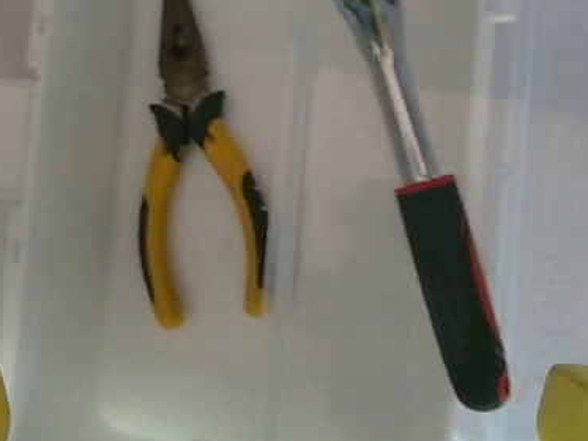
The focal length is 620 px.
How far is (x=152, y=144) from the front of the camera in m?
0.273

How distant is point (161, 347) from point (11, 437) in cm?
7.7

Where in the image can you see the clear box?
(65, 112)

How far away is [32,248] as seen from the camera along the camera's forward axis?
0.695 feet

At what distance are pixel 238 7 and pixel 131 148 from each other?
7.9cm

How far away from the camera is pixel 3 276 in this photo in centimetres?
28.6

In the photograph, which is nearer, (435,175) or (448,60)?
(435,175)

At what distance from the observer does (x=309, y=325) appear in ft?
0.872

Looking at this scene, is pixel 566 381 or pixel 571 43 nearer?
pixel 566 381

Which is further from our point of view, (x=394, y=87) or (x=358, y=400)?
(x=358, y=400)

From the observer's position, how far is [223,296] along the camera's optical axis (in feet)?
0.885

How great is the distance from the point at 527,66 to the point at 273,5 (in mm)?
110

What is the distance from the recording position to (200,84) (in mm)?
262

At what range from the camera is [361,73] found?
10.31 inches

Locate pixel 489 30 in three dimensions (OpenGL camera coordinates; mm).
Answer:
(60, 59, -191)

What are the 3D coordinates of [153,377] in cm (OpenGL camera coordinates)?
(-6.2, -6.9, -27.4)

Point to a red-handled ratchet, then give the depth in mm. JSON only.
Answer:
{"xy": [410, 145], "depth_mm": 176}

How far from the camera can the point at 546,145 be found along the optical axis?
253 mm

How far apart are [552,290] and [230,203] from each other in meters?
0.136
